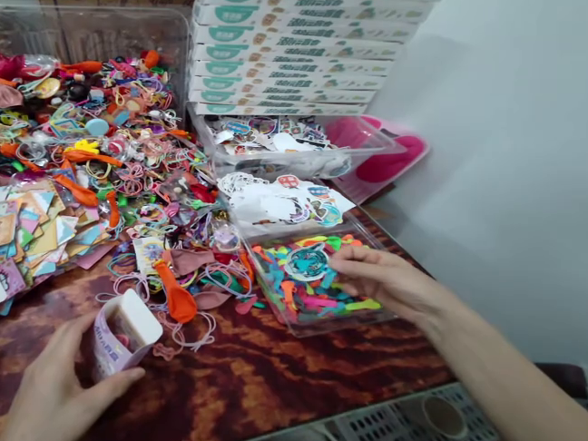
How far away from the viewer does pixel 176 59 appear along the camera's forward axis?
0.470 meters

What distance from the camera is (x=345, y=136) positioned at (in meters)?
0.707

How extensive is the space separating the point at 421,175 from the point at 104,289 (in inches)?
36.74

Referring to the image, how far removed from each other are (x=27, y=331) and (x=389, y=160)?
93.4cm

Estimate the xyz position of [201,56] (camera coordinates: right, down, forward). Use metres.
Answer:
(-0.132, -0.357, 0.418)

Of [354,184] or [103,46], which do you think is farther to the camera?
[354,184]

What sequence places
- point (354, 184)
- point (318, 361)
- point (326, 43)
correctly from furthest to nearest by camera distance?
point (354, 184) > point (326, 43) > point (318, 361)

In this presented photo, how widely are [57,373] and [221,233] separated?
0.980 feet

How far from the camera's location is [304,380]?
41.9cm

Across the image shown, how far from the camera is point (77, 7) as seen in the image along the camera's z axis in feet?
1.177

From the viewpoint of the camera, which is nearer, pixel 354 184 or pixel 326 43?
pixel 326 43

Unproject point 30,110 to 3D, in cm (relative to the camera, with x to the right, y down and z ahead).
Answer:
(-43.9, -25.3, 34.9)

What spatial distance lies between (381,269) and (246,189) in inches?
9.26

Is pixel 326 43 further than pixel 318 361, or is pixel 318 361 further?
pixel 326 43

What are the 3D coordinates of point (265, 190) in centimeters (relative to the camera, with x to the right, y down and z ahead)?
(-4.4, -6.6, 51.7)

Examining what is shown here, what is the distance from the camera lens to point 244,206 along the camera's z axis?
48.0 cm

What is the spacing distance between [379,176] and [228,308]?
706 mm

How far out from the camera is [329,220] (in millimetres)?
551

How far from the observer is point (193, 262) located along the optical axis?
414 mm

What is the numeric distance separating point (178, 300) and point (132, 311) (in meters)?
0.110

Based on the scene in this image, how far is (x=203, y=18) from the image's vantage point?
0.368 m

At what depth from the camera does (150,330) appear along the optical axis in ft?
0.867

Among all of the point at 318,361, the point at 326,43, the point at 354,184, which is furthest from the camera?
the point at 354,184
